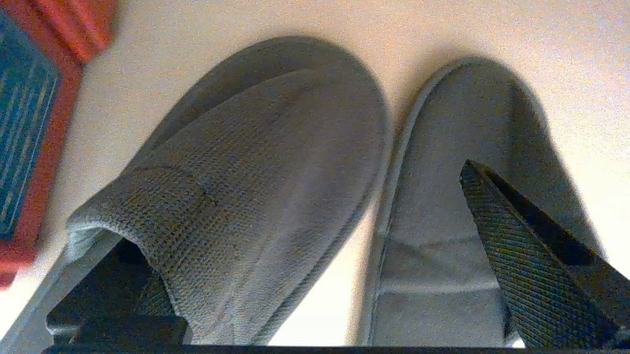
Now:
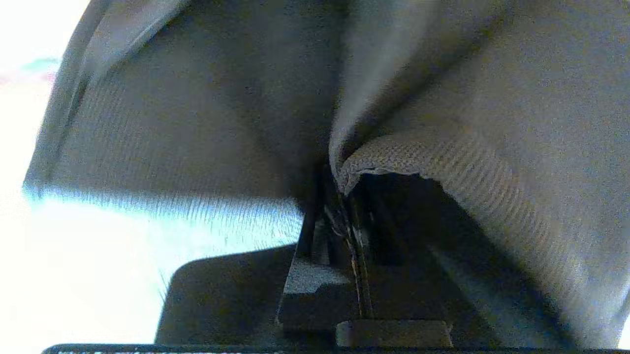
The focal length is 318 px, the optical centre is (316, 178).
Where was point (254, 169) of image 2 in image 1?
out of view
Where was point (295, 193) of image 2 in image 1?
out of view
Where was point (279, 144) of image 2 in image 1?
out of view
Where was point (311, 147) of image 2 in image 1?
out of view
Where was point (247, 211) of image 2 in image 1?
out of view
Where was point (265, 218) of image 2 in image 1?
out of view
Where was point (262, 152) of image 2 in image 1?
out of view
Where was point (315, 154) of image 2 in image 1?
out of view
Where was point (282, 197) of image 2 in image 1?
out of view
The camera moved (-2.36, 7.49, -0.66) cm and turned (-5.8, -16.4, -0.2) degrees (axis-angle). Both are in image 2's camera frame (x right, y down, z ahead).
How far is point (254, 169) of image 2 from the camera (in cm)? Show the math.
In image 1: out of view, so can't triangulate
Depth ≈ 11.4 cm
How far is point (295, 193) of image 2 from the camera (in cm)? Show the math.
In image 1: out of view, so can't triangulate
Depth ≈ 11.5 cm
